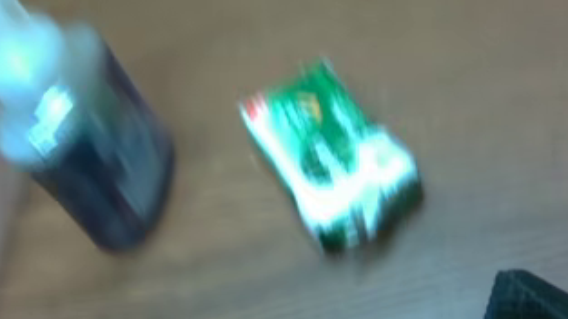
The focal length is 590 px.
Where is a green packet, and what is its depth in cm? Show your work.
Pixel: (342, 164)
Endpoints: (285, 184), (381, 127)
Span in the image = √((381 - 285)² + (184 - 127)²) = 112 px
Physical span ≈ 5.4 cm
Depth = focal length · physical span / span in the image = 590 · 5.4 / 112 = 28.4 cm
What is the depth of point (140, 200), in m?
0.313
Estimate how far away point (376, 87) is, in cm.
33.5
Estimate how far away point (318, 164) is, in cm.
28.1
